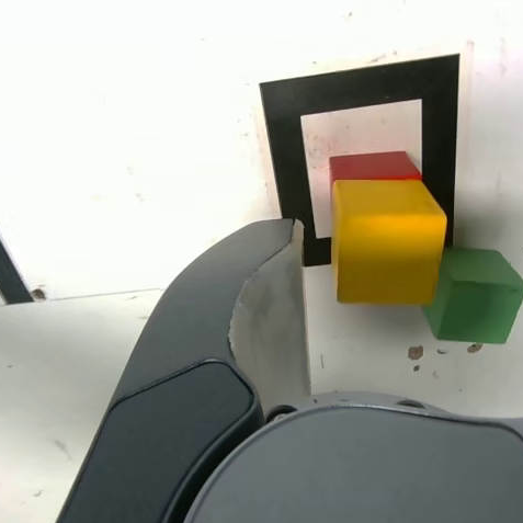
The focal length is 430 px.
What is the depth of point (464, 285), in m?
0.221
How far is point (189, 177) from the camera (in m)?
0.235
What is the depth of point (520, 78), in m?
0.208
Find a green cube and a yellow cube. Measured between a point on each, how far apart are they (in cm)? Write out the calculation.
Green cube: at (479, 296), depth ~ 22.3 cm
Yellow cube: at (389, 224), depth ~ 16.0 cm
Offset in the image plane ~ 6.9 cm
Depth offset = 22.3 - 16.0 = 6.3 cm
Total distance = sqrt(offset in the image plane**2 + depth offset**2) = sqrt(6.9**2 + 6.3**2) = 9.3 cm
